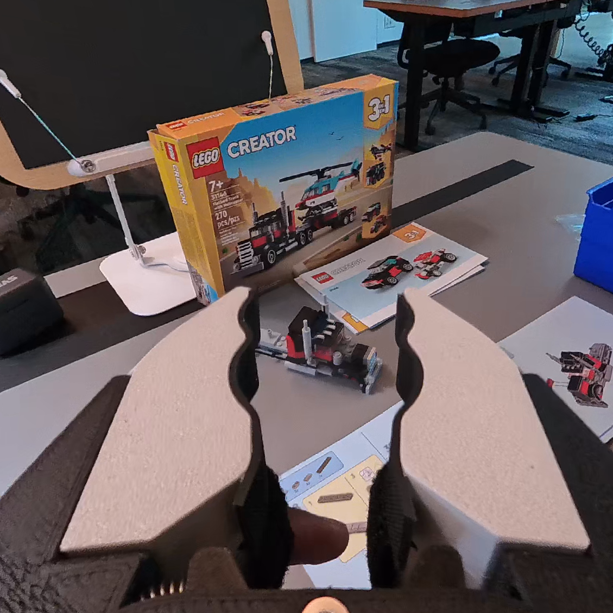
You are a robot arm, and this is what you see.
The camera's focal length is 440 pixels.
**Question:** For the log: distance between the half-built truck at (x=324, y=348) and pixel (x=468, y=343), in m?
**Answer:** Roughly 0.285 m

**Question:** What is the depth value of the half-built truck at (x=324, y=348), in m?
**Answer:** Roughly 0.382 m

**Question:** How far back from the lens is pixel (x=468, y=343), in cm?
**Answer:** Roughly 9.9 cm

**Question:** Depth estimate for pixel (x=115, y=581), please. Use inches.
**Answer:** Roughly 2.2 in

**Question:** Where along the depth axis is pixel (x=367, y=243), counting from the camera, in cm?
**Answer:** Roughly 58.5 cm

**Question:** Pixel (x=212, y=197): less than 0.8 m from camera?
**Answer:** Yes

